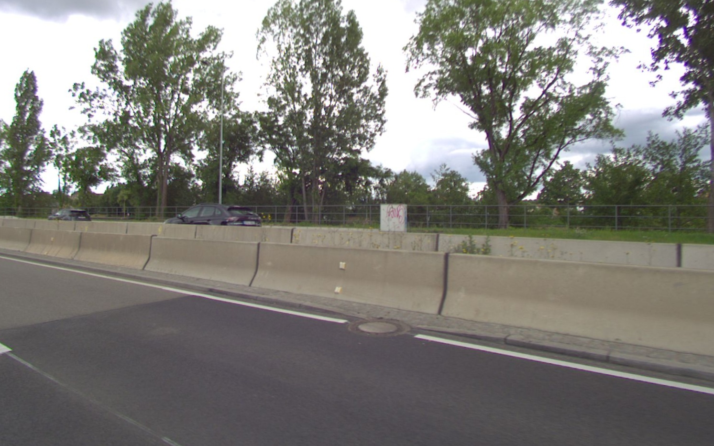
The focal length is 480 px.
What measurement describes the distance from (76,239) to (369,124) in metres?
27.2

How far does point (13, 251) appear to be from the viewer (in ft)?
43.2

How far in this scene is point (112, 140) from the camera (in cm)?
4548

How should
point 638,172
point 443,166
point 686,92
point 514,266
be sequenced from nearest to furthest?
1. point 514,266
2. point 686,92
3. point 638,172
4. point 443,166

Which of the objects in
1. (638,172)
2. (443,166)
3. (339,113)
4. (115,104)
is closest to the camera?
(638,172)

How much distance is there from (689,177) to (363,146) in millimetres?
19894

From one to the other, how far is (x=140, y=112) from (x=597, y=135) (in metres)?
36.0

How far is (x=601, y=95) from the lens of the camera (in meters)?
25.0

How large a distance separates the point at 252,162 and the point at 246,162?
3166 mm

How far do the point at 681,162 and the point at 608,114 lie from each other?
4.56 m

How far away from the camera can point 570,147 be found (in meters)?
30.8

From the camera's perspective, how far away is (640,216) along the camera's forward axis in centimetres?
2821

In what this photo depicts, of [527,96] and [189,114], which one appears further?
[189,114]

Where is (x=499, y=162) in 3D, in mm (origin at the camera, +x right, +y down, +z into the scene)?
(8361, -3485, 28893)

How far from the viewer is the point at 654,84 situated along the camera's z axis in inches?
995

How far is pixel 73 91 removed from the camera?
41751 millimetres

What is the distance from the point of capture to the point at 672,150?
27460mm

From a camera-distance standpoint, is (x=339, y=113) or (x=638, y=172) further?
(x=339, y=113)

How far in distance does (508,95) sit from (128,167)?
3685 centimetres

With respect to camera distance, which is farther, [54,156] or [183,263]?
[54,156]

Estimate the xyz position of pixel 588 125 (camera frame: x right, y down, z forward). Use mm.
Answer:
(13990, -5826, 29985)

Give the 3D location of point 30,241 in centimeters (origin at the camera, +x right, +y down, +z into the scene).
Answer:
(-1014, 57, 1409)

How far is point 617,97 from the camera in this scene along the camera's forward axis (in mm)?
27024
